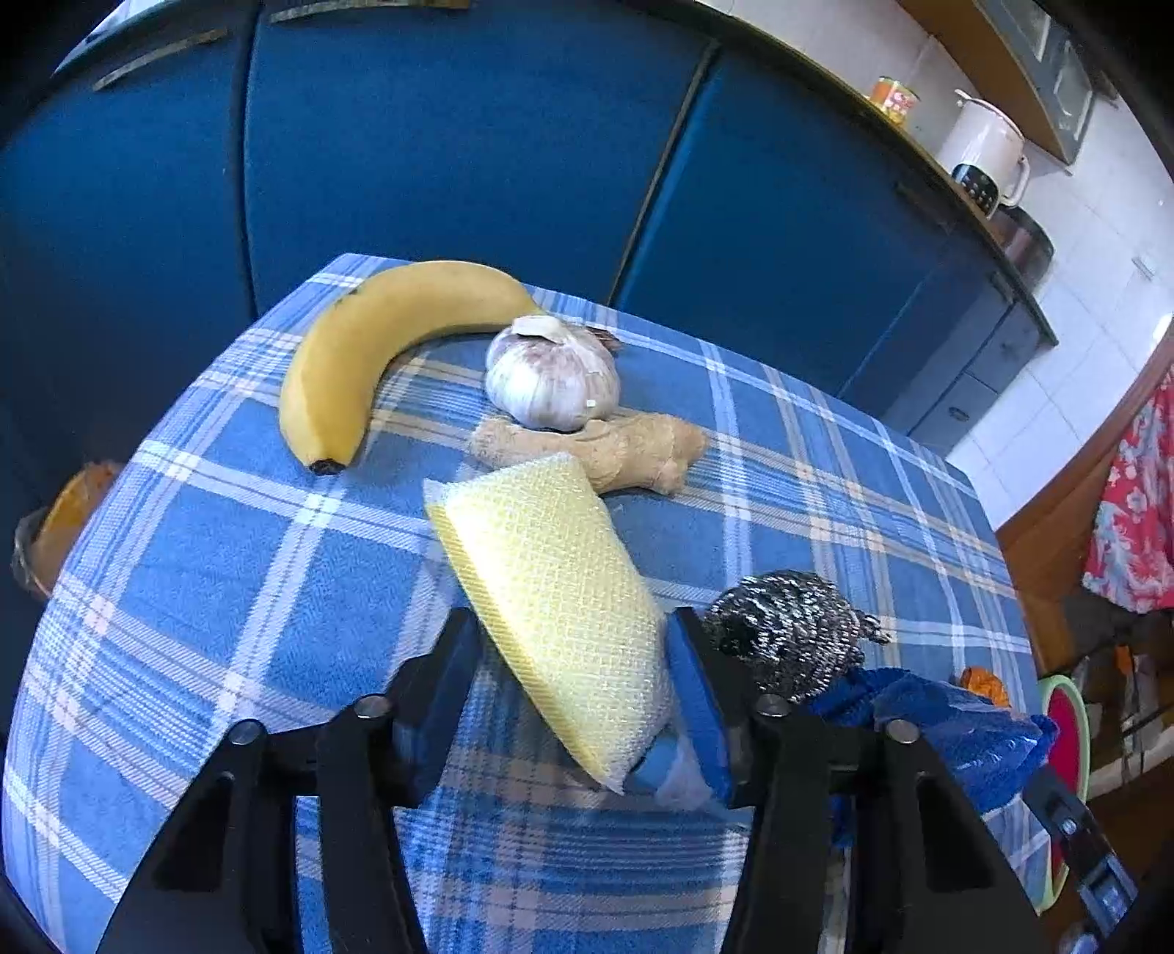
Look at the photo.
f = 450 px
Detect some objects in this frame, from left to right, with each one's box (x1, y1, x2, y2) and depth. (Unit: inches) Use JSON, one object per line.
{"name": "yellow banana", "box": [279, 261, 542, 475], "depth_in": 5.4}
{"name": "ginger root", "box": [469, 412, 708, 495], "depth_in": 6.5}
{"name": "garlic bulb", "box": [485, 315, 619, 432], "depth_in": 6.4}
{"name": "blue cabinet", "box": [616, 54, 954, 394], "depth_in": 15.8}
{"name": "steel wool scrubber", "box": [703, 570, 890, 702], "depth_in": 4.3}

